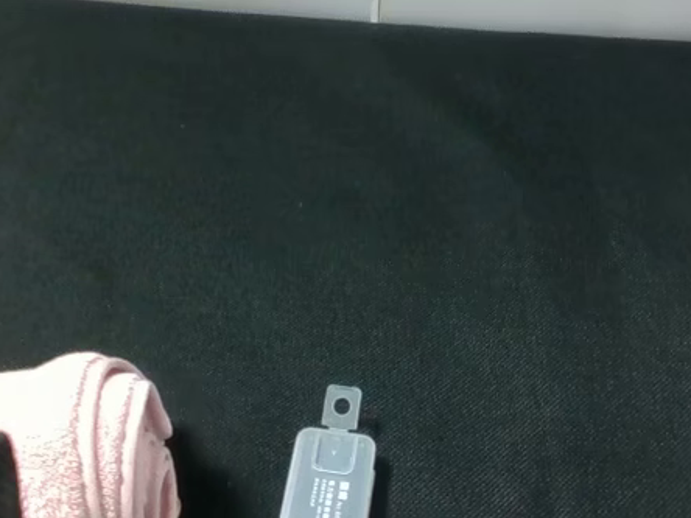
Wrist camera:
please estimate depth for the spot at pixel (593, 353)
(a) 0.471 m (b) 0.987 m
a

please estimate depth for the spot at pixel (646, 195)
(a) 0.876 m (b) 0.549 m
b

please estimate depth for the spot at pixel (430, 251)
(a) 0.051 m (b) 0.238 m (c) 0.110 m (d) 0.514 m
d

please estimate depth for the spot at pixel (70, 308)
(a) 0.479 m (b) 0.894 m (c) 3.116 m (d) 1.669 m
a

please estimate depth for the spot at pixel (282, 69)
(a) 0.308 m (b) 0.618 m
b

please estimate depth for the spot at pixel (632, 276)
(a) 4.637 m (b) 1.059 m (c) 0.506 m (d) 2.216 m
c

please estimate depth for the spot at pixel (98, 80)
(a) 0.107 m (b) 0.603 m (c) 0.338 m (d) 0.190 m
b

